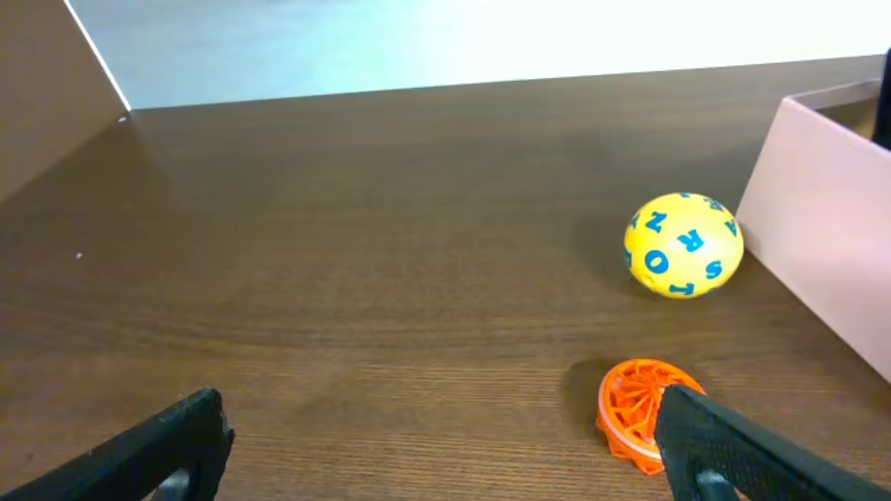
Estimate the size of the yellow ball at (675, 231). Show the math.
Physical size: about 6.1 cm
Endpoints: (658, 197), (705, 291)
Size in the image = sqrt((705 - 658)^2 + (291 - 197)^2) = 105 px
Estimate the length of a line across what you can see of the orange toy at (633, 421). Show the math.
Physical size: about 5.3 cm
Endpoints: (615, 456), (665, 363)
Size in the image = sqrt((665 - 615)^2 + (456 - 363)^2) = 106 px
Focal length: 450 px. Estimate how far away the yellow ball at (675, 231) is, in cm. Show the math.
Depth = focal length * physical size / size in the image = 450 * 6.1 / 105 = 26.1 cm
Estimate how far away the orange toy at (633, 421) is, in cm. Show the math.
Depth = focal length * physical size / size in the image = 450 * 5.3 / 106 = 22.5 cm
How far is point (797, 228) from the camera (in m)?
0.272
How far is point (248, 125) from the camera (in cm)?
56.8
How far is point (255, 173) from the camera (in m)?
0.474
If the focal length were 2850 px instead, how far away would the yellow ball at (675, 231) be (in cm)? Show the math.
Depth = focal length * physical size / size in the image = 2850 * 6.1 / 105 = 165.6 cm
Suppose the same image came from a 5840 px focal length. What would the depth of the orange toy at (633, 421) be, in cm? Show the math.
Depth = focal length * physical size / size in the image = 5840 * 5.3 / 106 = 292.0 cm
